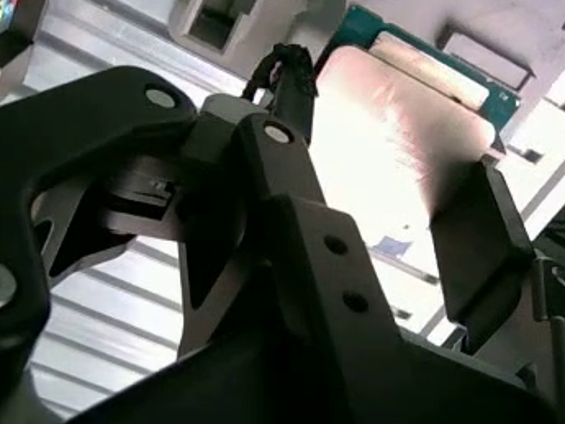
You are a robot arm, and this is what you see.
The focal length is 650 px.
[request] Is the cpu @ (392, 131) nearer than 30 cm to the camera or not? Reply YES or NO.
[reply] YES
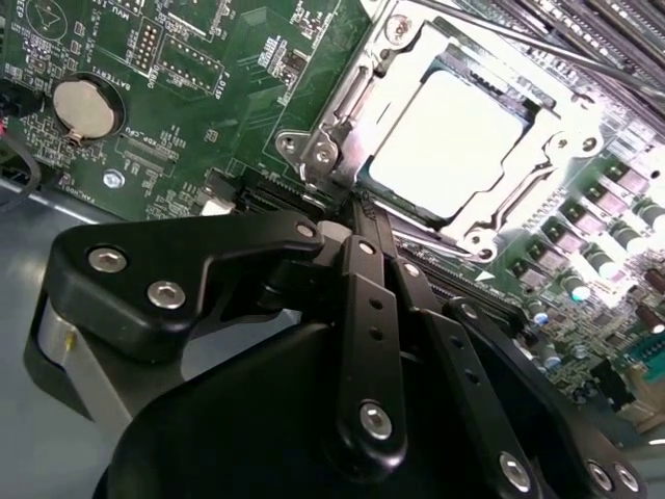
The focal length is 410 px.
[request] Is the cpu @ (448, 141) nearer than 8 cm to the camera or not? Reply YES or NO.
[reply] NO
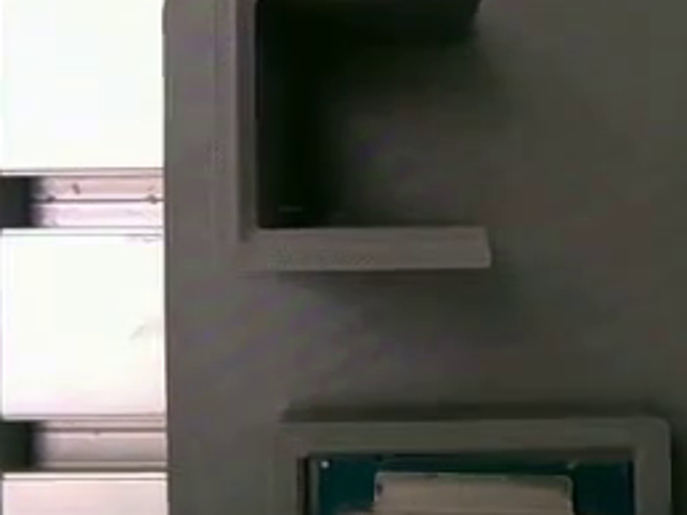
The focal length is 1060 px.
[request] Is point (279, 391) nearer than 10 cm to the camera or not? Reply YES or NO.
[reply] NO
